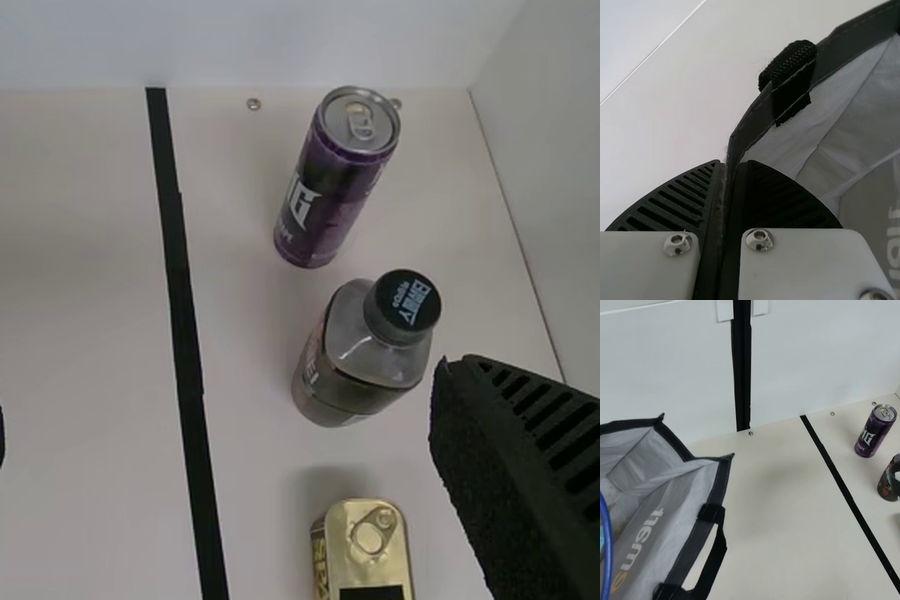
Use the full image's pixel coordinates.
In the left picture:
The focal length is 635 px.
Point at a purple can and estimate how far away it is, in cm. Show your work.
Pixel: (330, 193)
Edges: (299, 165), (372, 190)
Apparent size = √((372 - 299)² + (190 - 165)²) = 77 px
Physical size ≈ 5.2 cm
Distance = focal length · physical size / apparent size = 635 · 5.2 / 77 = 42.9 cm
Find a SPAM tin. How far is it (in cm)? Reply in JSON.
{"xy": [366, 594], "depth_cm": 39.7}
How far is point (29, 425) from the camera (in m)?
0.446
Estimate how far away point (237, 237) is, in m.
0.531
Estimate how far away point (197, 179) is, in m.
0.546
